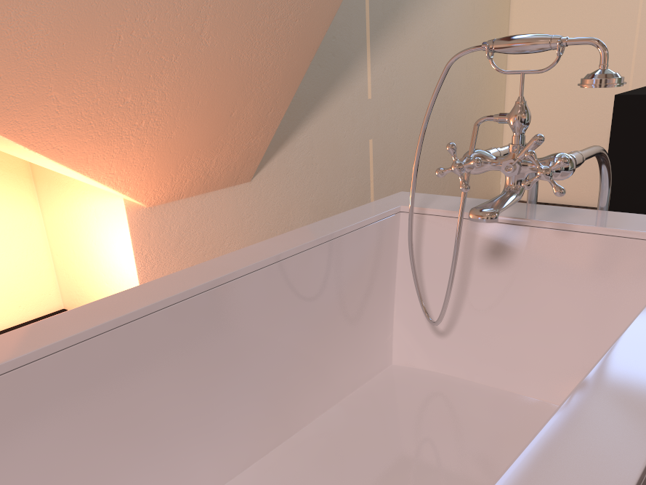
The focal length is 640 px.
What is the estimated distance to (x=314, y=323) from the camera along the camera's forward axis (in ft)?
4.37

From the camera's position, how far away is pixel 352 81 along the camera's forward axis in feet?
9.75

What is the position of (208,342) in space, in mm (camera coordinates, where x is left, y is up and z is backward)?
(198, -171, -1095)

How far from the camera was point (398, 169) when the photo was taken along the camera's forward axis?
3.40 m

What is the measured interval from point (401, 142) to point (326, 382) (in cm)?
221

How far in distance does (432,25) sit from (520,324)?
245 centimetres

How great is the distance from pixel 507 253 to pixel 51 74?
110cm

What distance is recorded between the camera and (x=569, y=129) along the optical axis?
4124 millimetres

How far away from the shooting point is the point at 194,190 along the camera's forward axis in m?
2.29

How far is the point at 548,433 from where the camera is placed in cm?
61

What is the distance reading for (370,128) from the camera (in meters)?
3.14

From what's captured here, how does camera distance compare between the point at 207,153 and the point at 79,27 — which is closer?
the point at 79,27

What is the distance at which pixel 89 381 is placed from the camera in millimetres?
916

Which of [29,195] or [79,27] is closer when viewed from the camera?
[79,27]

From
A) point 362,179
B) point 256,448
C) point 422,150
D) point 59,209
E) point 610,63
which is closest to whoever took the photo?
point 256,448

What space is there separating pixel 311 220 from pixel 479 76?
67.9 inches

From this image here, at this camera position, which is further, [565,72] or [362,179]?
[565,72]

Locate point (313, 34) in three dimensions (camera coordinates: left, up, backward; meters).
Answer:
(0.03, 0.66, -2.09)

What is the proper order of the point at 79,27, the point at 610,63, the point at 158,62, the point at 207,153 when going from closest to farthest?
the point at 79,27
the point at 158,62
the point at 207,153
the point at 610,63

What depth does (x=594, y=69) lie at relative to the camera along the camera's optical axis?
3.95 m

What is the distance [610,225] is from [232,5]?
1.09m

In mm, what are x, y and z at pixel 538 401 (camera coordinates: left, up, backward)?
(-455, -337, -1359)

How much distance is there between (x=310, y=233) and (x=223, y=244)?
3.85 ft
